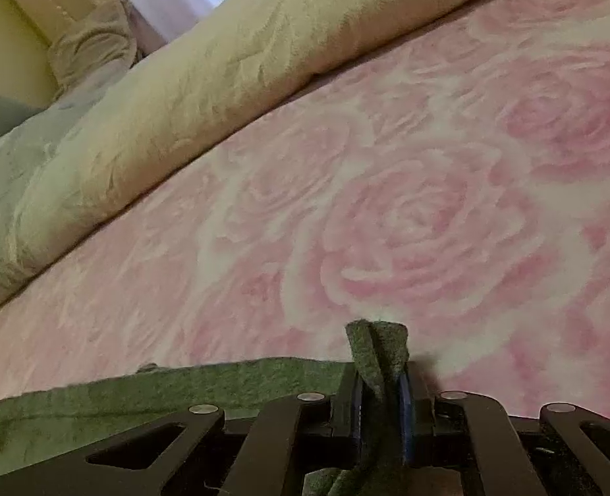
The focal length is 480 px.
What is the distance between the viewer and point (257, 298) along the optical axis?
25.1cm

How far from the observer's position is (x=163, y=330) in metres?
0.30

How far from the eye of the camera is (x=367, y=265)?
20.9 centimetres

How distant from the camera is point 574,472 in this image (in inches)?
2.33

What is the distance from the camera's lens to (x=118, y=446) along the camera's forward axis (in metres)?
0.07

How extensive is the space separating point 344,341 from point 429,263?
45mm

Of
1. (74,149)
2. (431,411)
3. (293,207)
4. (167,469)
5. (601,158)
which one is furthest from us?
(74,149)

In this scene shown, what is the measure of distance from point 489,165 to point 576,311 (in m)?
0.09

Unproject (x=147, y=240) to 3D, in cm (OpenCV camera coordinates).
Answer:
(-15.0, -0.7, 44.8)

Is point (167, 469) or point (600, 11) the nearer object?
point (167, 469)

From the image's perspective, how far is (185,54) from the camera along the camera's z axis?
20.84 inches

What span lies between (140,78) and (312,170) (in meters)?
0.43

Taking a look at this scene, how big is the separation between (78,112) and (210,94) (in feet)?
2.05

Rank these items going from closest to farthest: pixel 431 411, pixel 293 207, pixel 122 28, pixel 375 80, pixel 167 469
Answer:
pixel 167 469 → pixel 431 411 → pixel 293 207 → pixel 375 80 → pixel 122 28

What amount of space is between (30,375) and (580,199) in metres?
0.49

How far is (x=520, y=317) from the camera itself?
0.457 feet

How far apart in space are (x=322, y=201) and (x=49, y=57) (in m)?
1.77

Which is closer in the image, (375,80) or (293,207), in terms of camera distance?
(293,207)

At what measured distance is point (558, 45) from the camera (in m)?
0.23

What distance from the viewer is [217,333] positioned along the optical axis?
25.3cm

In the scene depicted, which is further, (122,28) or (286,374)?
(122,28)

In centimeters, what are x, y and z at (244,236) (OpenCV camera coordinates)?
(-3.9, -0.7, 31.3)

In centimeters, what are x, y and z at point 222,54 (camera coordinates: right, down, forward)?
(-8.8, -19.7, 47.0)
